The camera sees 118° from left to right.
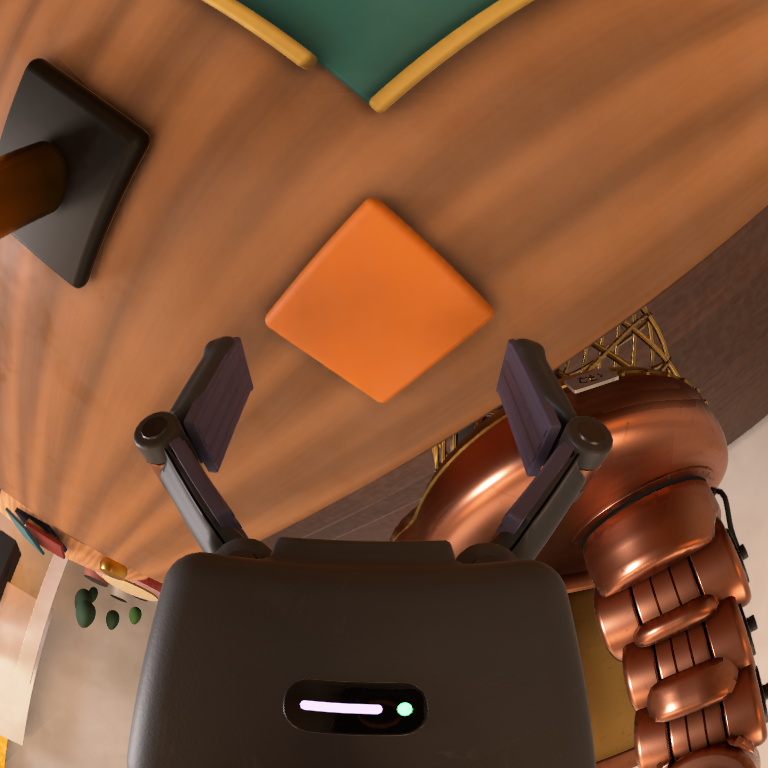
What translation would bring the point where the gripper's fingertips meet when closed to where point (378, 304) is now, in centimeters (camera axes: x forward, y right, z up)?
(1.6, 0.1, 2.5)

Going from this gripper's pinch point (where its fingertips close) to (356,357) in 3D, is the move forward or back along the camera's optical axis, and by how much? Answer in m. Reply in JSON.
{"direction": "forward", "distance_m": 0.034}

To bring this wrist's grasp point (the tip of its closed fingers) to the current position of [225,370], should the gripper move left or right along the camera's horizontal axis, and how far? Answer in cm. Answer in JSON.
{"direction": "left", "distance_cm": 4.9}

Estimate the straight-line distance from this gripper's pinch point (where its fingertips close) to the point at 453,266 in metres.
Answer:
0.054

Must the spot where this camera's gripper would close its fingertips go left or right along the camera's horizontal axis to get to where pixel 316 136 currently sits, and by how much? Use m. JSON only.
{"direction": "left", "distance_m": 0.021}

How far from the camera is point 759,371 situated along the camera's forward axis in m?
1.213

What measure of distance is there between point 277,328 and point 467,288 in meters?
0.084

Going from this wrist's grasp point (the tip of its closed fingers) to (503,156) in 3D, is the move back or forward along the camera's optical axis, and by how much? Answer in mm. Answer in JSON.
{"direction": "back", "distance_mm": 18}

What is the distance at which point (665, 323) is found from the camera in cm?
107.9

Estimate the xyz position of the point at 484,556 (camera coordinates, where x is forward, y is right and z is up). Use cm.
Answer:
(6.5, 1.9, -3.3)

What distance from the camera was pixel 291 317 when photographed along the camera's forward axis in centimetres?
15.6

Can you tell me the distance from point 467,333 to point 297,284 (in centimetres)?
7.7

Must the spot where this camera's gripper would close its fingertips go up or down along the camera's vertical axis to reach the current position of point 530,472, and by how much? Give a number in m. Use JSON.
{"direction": "down", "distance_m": 0.036}

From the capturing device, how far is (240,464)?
0.238 m

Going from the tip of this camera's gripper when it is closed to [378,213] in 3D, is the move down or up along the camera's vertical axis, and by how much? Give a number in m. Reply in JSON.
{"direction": "up", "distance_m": 0.055}

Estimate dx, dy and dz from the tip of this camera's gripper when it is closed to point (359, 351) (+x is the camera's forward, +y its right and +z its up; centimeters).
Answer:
(3.2, -0.7, 0.7)

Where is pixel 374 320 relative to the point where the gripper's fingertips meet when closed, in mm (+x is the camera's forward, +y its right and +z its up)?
(22, 0, 19)

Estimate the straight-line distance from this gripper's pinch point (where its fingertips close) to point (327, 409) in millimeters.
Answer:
76

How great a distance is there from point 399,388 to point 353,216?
0.283ft

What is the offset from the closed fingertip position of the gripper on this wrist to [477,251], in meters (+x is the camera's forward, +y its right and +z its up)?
(0.008, 0.043, 0.047)
